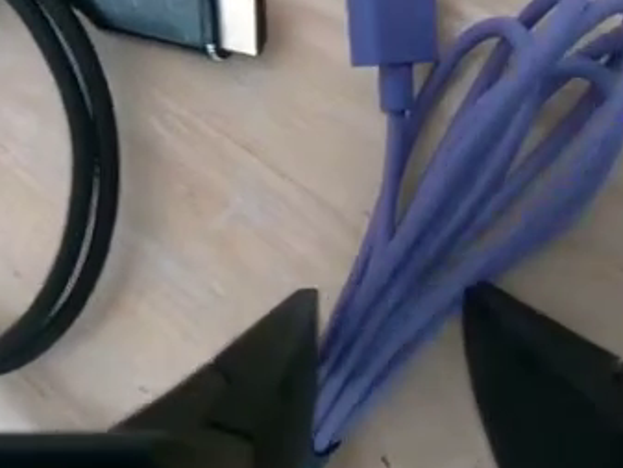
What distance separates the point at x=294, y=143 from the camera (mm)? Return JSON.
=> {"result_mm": 121}
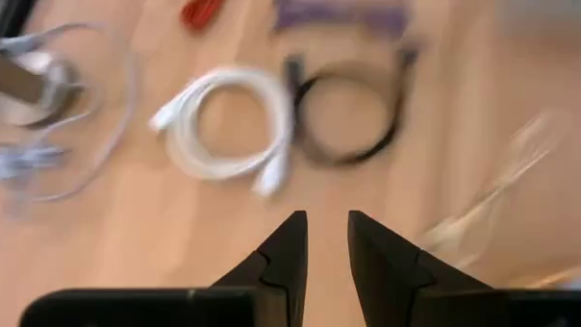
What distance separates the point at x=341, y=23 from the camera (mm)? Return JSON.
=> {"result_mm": 364}
